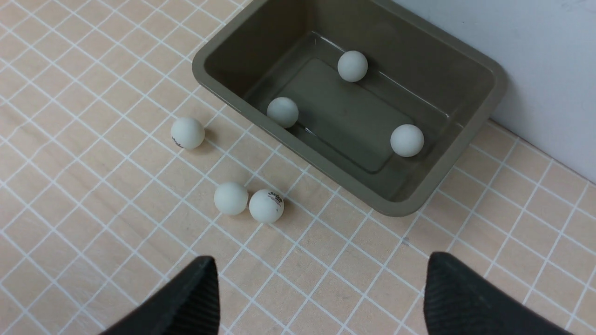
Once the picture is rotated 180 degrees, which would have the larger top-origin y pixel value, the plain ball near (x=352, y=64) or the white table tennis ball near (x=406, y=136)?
the plain ball

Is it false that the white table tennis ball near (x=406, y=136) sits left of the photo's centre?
yes

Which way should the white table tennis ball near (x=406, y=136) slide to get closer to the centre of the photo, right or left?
left

